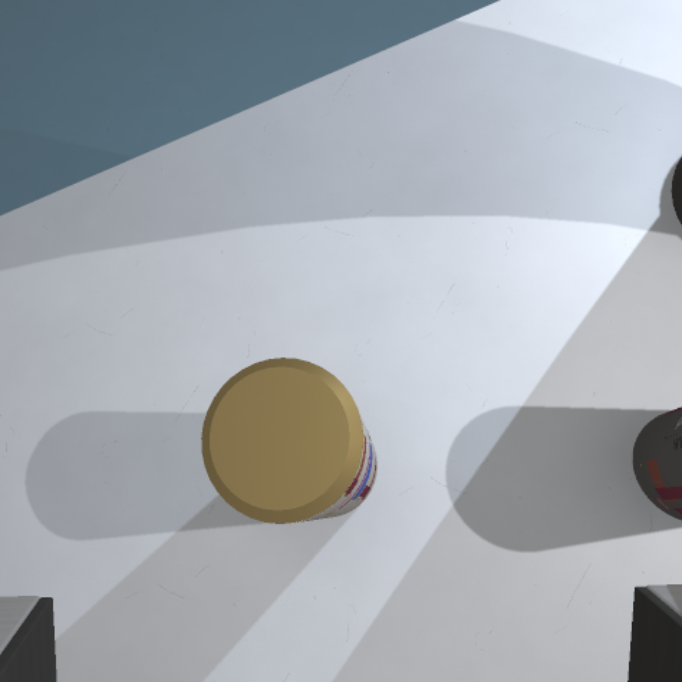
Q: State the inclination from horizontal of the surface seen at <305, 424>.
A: 0 degrees
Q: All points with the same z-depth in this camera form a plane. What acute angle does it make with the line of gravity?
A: 74 degrees
